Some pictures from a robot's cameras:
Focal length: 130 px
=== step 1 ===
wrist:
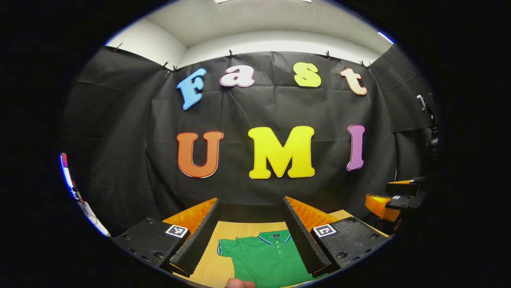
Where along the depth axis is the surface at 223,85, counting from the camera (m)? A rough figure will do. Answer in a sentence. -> The camera is separated from the surface at 223,85 by 0.71 m.
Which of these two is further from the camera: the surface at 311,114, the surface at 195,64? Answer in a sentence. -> In terms of distance to the camera, between the surface at 311,114 and the surface at 195,64 the larger belongs to the surface at 195,64.
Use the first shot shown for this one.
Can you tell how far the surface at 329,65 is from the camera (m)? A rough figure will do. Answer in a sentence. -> Measured from the camera, the surface at 329,65 is 0.67 m away.
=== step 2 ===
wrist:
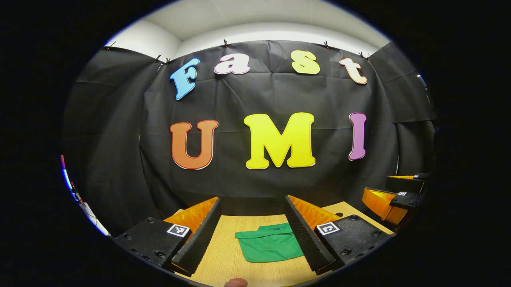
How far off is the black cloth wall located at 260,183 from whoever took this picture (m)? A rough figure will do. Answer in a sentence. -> Measured from the camera, the black cloth wall located at 260,183 is 0.57 m away.
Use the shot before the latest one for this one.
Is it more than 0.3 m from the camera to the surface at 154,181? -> Yes
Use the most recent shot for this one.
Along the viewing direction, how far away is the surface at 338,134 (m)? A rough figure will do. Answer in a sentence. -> In camera coordinates, the surface at 338,134 has a depth of 0.52 m.
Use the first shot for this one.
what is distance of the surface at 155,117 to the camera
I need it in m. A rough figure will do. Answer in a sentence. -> In camera coordinates, the surface at 155,117 has a depth of 0.65 m.
